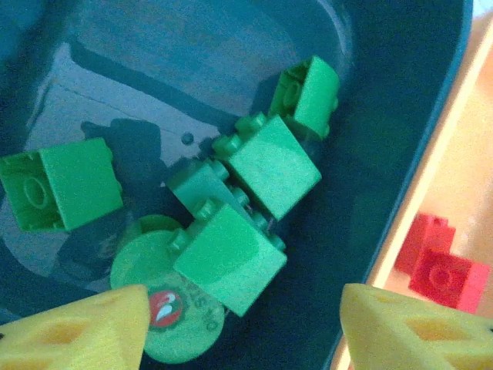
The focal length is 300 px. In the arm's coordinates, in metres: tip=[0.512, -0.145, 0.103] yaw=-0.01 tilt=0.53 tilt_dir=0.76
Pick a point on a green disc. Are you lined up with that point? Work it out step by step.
Green disc: at (158, 308)
Spot straight below the gripper: (216, 269)
Offset right in the image ≈ -0.021 m
Offset up in the image ≈ -0.020 m
Image right, in the arm's axes = (cos(yaw), sin(yaw)) = (cos(-0.01), sin(-0.01)) = (1.000, -0.010)
Image up, in the arm's axes = (-sin(yaw), cos(yaw)) = (0.010, 1.000)
Move = offset right · image right + offset up · image up = -0.021 · (1.000, -0.010) + (-0.020) · (0.010, 1.000) = (-0.021, -0.020) m
Goal = tip + move = (0.512, -0.145) + (-0.021, -0.020) = (0.491, -0.165) m
Length of the move = √((-0.021)² + (-0.020)²) = 0.029 m
Lined up (within 0.02 m)? 0.029 ≥ 0.02, so no
